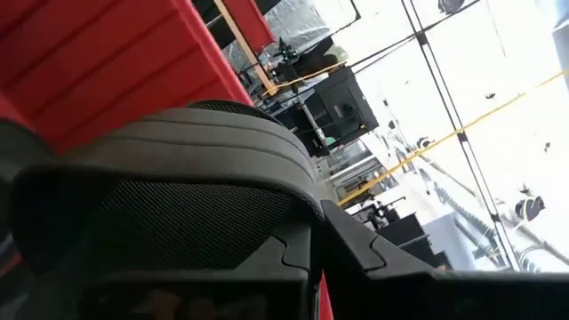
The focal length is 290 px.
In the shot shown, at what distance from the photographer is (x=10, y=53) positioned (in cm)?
25.3

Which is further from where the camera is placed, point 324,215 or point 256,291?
point 324,215

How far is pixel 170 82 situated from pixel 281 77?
8.006ft

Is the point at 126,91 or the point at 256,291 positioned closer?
the point at 256,291

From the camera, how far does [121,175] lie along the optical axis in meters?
0.084

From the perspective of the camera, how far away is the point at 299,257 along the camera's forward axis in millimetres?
63

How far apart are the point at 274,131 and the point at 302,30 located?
3560 mm

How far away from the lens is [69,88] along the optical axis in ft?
0.862

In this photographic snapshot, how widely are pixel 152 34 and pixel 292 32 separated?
3402 mm

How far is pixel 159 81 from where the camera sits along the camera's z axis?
0.260m

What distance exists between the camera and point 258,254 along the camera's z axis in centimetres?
6.3

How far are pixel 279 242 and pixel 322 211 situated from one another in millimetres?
27

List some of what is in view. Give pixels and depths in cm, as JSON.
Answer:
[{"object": "red wall", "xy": [98, 61], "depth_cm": 25.5}]

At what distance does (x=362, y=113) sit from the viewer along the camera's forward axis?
2.411 m

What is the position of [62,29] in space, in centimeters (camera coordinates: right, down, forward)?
(-19.5, -11.4, 24.7)

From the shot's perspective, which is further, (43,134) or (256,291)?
(43,134)

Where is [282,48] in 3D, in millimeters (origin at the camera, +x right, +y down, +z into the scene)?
(-31, -1005, 2571)

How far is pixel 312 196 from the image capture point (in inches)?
3.58
